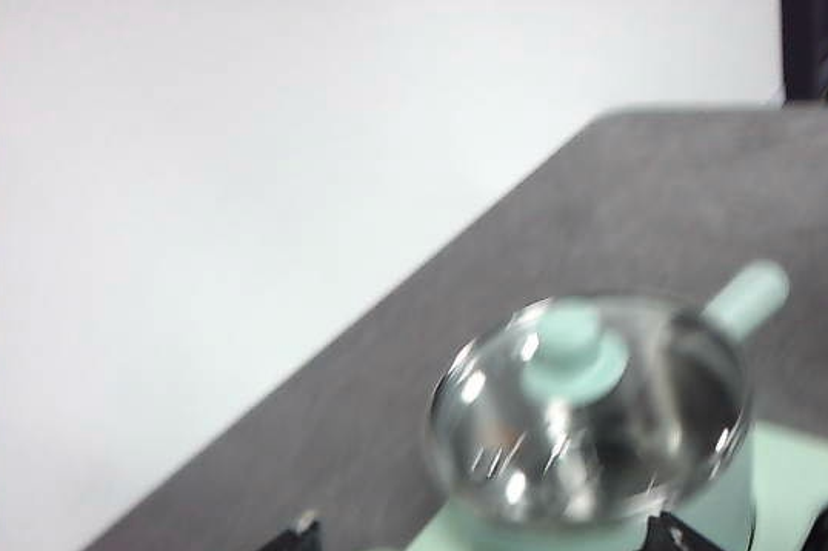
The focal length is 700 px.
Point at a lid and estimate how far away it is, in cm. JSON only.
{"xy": [594, 376], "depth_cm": 32.1}
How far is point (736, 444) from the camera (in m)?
0.299
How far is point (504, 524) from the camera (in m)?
0.305
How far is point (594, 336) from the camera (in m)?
0.320
